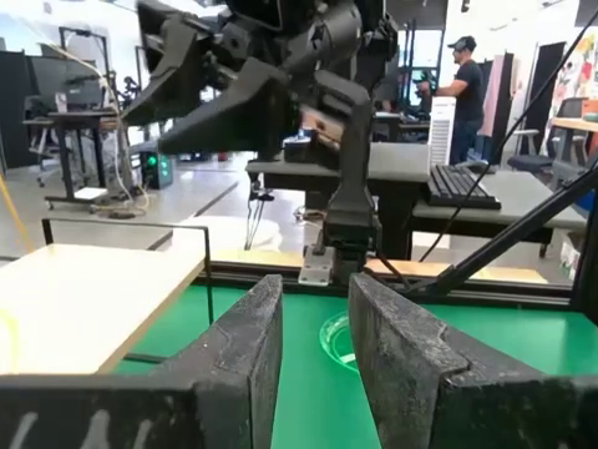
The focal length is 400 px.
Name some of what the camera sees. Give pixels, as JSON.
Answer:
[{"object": "person", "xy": [465, 75]}]

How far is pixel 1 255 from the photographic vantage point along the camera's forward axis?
9.091 ft

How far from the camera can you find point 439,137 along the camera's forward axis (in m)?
2.85

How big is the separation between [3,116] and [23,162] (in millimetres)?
577

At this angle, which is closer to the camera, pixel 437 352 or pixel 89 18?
pixel 437 352

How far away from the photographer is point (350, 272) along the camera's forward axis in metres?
0.67

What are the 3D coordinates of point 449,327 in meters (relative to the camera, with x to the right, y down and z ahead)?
(0.027, 0.019, 0.074)

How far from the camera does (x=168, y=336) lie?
1.779 ft

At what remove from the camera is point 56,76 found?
3501 mm

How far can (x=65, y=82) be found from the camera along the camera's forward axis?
3.55m

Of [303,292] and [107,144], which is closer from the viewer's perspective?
[303,292]

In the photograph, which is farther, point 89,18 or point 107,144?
point 89,18

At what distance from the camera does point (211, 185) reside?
14.958 feet

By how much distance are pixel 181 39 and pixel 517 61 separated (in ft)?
16.95

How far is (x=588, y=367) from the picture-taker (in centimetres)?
49.9

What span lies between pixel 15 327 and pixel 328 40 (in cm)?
32.4

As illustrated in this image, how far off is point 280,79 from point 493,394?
227 millimetres

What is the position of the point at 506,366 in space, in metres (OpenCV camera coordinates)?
(0.031, 0.021, 0.061)
